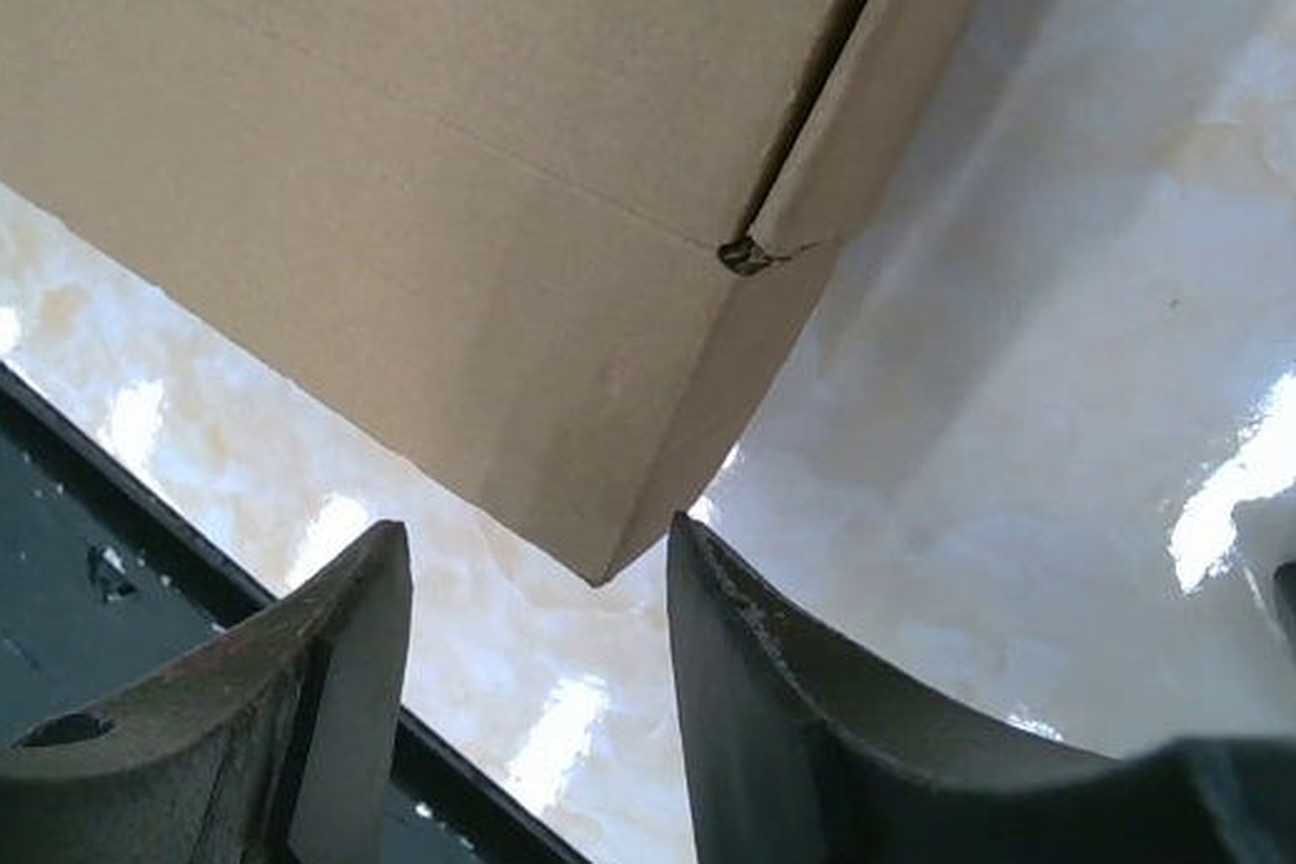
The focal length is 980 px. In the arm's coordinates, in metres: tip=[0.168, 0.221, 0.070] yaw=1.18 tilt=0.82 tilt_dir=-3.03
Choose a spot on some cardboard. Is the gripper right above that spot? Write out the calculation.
Cardboard: pixel (500, 111)
Where the gripper would land: (564, 526)
Offset right in the image: about -0.005 m
Offset up in the image: about 0.063 m
Image right, in the arm's axes = (cos(yaw), sin(yaw)) = (cos(1.18), sin(1.18)) = (0.381, 0.925)
Image up, in the arm's axes = (-sin(yaw), cos(yaw)) = (-0.925, 0.381)
Move = offset right * image right + offset up * image up = -0.005 * (0.381, 0.925) + 0.063 * (-0.925, 0.381) = (-0.060, 0.019) m
Target = tip + move = (0.168, 0.221) + (-0.060, 0.019) = (0.108, 0.240) m
Length of the move = sqrt((-0.060)^2 + 0.019^2) = 0.063 m
Lined up (within 0.02 m)? 0.063 >= 0.02, so no
